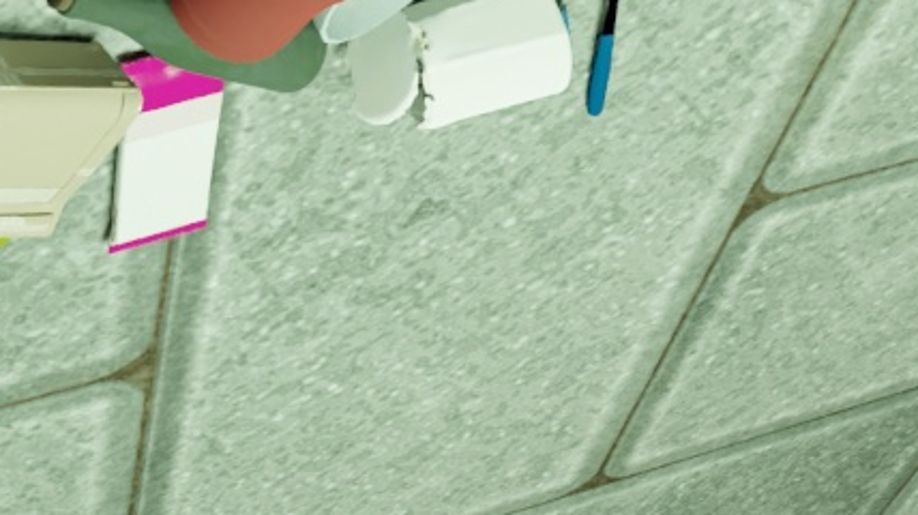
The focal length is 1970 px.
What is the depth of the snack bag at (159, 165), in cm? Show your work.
Opposite edges: (152, 55), (137, 248)
True size: about 11.8 cm
Size in the image = sqrt((152 - 137)^2 + (248 - 55)^2) = 194 px
Depth = focal length * true size / size in the image = 1970 * 11.8 / 194 = 119.8 cm
